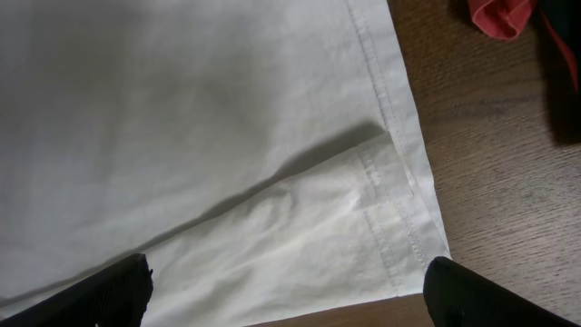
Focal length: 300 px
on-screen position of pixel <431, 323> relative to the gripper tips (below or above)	Below
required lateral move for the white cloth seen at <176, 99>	Left
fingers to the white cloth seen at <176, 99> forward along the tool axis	13.8 cm
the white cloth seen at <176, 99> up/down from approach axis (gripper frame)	2.5 cm up
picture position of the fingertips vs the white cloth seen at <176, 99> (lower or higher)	Lower
